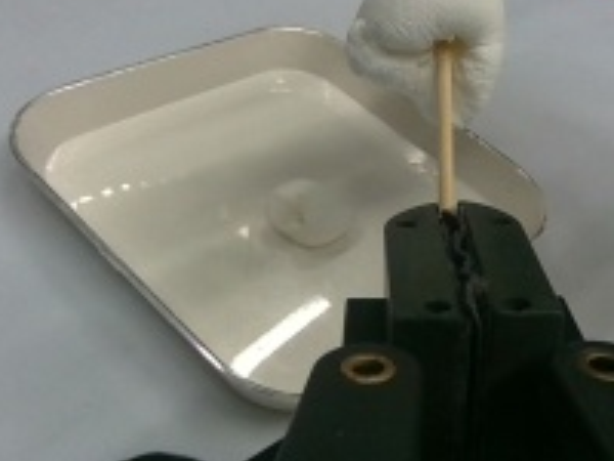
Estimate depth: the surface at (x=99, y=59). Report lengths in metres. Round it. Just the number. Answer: 0.29
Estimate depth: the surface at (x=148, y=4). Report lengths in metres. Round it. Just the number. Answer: 0.33
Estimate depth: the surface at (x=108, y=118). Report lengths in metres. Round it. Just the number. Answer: 0.26
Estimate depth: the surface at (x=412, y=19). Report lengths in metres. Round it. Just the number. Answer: 0.15
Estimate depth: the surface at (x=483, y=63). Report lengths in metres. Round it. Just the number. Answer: 0.16
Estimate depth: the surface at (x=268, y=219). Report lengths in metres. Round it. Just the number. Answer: 0.24
